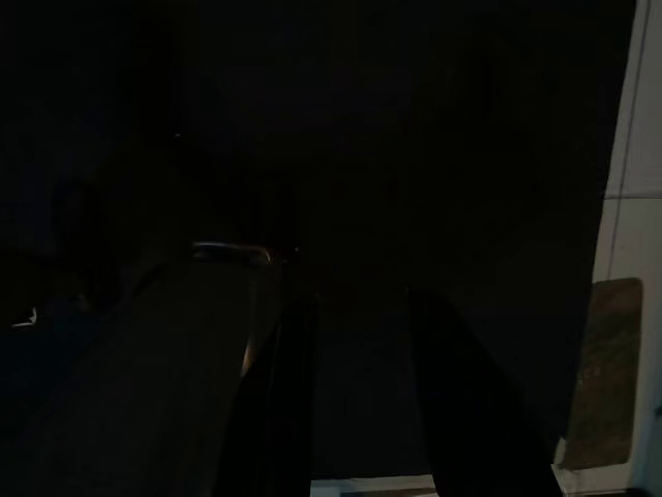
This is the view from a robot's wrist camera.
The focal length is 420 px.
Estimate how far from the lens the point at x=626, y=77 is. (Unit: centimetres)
58 cm.
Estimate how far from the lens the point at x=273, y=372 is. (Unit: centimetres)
7 cm.
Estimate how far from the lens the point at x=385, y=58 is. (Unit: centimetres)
58 cm.
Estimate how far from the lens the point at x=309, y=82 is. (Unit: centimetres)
59 cm.
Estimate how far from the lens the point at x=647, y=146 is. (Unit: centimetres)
62 cm.
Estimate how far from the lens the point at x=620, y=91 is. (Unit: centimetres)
61 cm.
